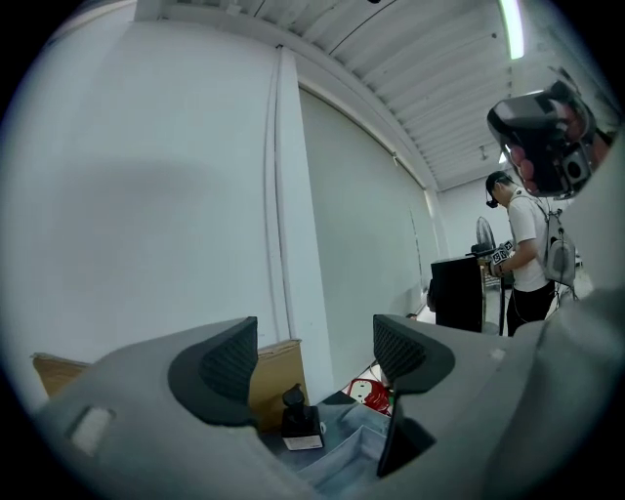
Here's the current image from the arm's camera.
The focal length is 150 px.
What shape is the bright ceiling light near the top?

It is a long, narrow strip.

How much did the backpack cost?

I can't tell its price from a photo.

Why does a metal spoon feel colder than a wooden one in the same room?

Metal conducts heat away from your hand faster than wood does.

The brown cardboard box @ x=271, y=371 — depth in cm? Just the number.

23.7

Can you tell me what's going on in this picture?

A wide-angle view past two gripper jaws shows a room with pale walls, a small black item below, and a person in a white shirt and dark cap standing on the right.

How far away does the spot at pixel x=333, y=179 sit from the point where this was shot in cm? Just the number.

83.2

